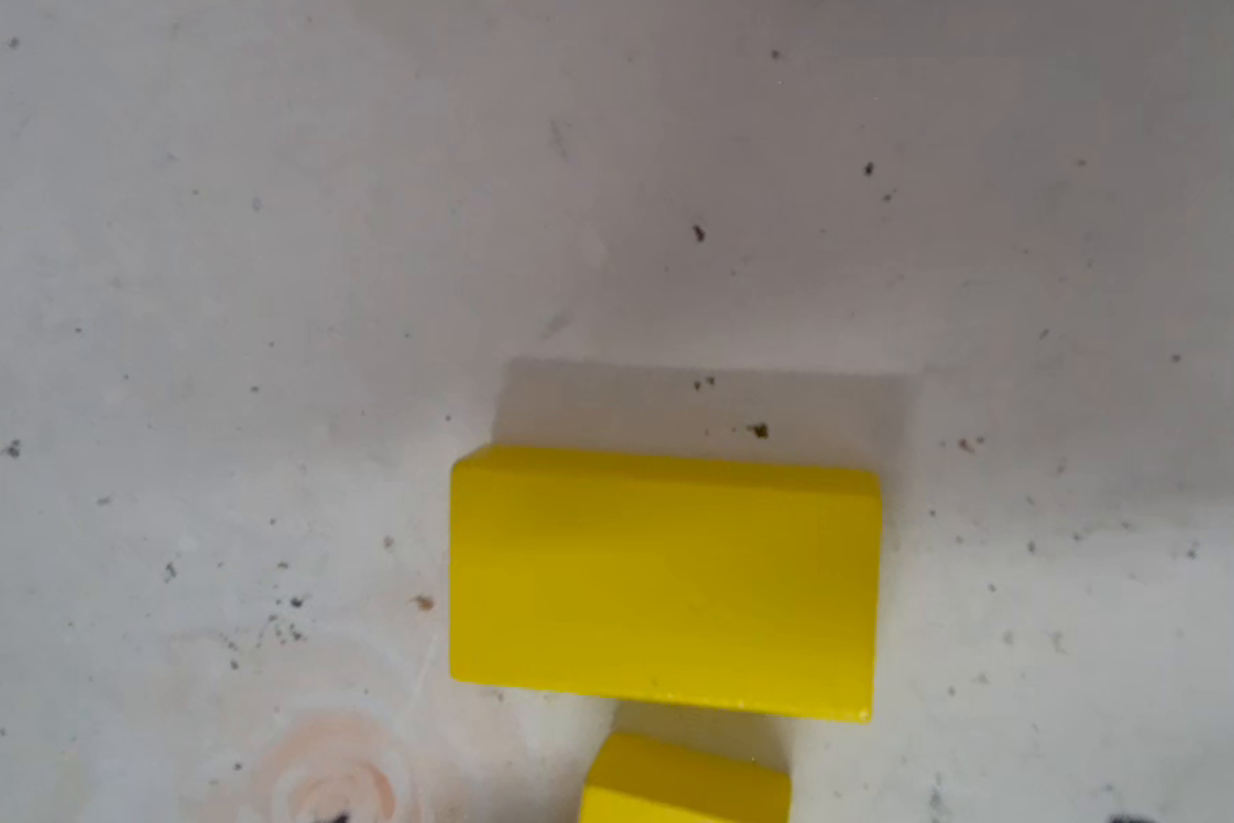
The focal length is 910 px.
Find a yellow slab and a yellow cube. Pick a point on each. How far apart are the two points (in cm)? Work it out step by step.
Yellow slab: pixel (657, 581), depth ≈ 12.5 cm
Yellow cube: pixel (684, 819), depth ≈ 12.8 cm
Gap across the image ≈ 3.2 cm
Depth gap = 12.8 − 12.5 = 0.3 cm
Total distance = √(gap across the image² + depth gap²) = √(3.2² + 0.3²) = 3.2 cm
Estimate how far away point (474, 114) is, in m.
0.138
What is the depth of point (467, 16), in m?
0.137
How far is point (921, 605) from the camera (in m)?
0.137
